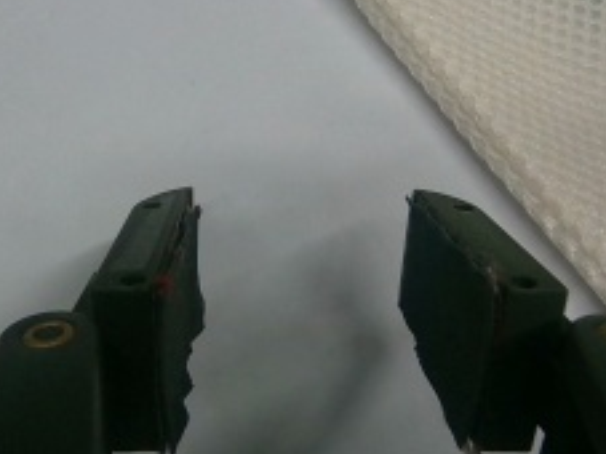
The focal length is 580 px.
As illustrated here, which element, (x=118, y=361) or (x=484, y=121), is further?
(x=484, y=121)

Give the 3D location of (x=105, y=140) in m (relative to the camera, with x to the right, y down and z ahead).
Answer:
(-0.046, -0.020, 0.131)

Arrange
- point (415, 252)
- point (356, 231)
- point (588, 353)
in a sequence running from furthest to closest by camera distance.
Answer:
point (356, 231)
point (415, 252)
point (588, 353)

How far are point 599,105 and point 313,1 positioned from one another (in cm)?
7.9

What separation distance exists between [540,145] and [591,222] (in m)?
0.022

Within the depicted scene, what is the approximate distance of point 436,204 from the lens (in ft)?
0.315

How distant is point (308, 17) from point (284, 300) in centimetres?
8.1

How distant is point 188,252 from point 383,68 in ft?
0.283

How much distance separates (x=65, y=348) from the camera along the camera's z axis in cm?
6.4

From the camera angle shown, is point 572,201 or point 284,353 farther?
point 572,201

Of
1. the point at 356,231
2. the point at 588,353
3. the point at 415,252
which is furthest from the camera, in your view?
the point at 356,231

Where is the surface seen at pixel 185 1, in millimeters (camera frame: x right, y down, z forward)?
(-32, -61, 154)

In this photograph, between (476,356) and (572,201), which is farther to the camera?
(572,201)

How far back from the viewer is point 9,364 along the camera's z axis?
0.061m

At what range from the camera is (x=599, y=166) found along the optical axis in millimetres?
144

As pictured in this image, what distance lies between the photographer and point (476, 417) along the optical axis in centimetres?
7.6

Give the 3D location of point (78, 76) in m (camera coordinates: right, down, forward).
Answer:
(-0.055, -0.037, 0.138)

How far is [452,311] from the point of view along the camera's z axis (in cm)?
8.3

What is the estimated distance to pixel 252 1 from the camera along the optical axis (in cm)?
15.7

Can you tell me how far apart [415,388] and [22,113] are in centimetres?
10.7

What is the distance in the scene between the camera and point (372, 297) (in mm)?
123

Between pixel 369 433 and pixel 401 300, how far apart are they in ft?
0.087

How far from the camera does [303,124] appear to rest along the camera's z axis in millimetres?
140
